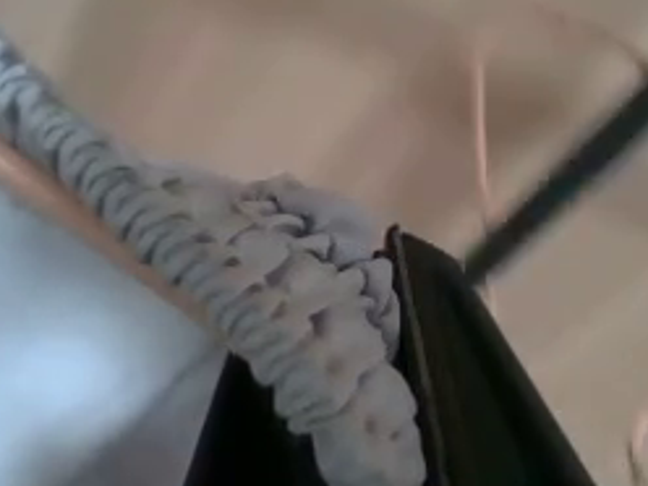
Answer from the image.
Q: How far does the surface at (241, 43) lie from the point of view of this shot? Answer in centimetres. Number only.
A: 65.9
Q: Identify the one closer to the camera: the surface at (479, 207) or the surface at (199, 22).
A: surface at (199, 22)
Q: depth from camera for the surface at (113, 108)
Answer in centimetres. Number only.
A: 71.4
Q: I'd like to know the distance between the surface at (246, 6) and the surface at (241, 43). Answer in centimetres. Number only.
A: 3.2
Q: What's the as-the-crow-flies distance from the surface at (479, 207) to the surface at (113, 108)? Answer in centimetres. Number only.
A: 33.6
Q: What depth does the camera see the surface at (218, 84) at? Answer in centimetres. Number only.
A: 69.1
Q: Is the surface at (291, 53) less than 30 cm away from where the picture was taken? (yes/no)
A: No
Q: At what distance from the camera does the surface at (246, 6) appear? Answer in centimetres. Number only.
A: 63.6
